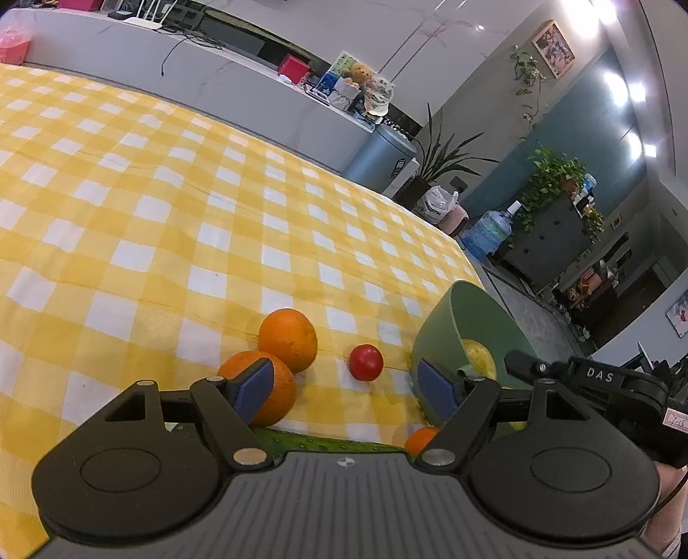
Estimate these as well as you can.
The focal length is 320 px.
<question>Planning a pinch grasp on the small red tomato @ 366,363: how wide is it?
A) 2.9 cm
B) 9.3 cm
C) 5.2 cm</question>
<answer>A</answer>
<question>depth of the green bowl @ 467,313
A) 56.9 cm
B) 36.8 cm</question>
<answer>B</answer>
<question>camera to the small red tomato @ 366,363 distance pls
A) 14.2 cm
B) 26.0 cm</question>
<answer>B</answer>
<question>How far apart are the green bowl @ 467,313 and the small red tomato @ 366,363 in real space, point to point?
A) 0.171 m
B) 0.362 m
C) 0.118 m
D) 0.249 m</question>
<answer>A</answer>
